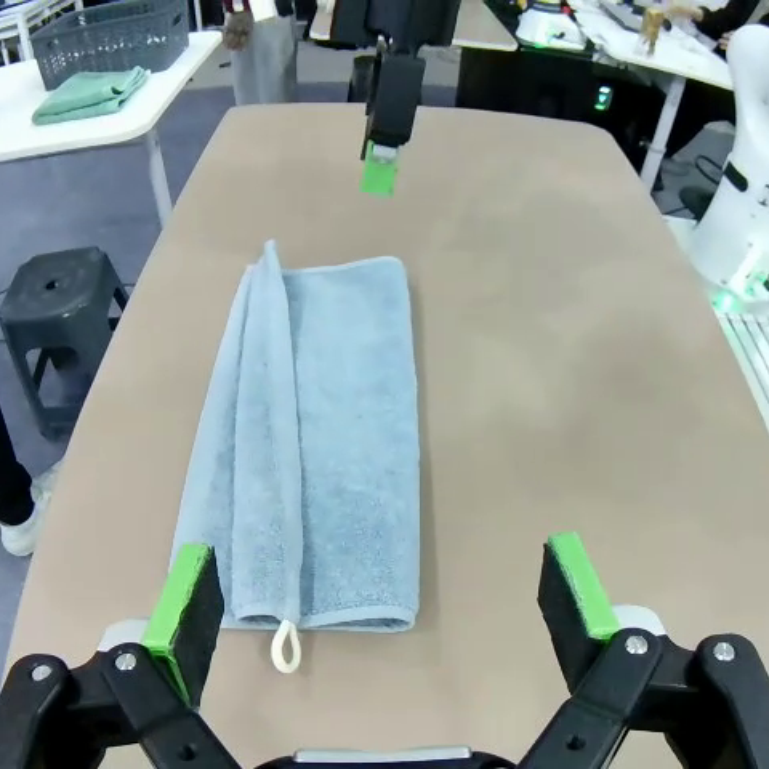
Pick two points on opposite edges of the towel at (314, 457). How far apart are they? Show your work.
Physical size ≈ 16.8 cm
Endpoints: (191, 457), (418, 457)
Size in pixels = 418 − 191 = 227 px
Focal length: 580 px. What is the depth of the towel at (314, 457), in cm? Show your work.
Depth = focal length × physical size ÷ size in pixels = 580 × 16.8 ÷ 227 = 42.9 cm
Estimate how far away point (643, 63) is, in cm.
143.5
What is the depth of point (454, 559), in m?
0.37
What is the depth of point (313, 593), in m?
0.35
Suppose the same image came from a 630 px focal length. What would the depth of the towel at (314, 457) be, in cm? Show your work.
Depth = focal length × physical size ÷ size in pixels = 630 × 16.8 ÷ 227 = 46.6 cm
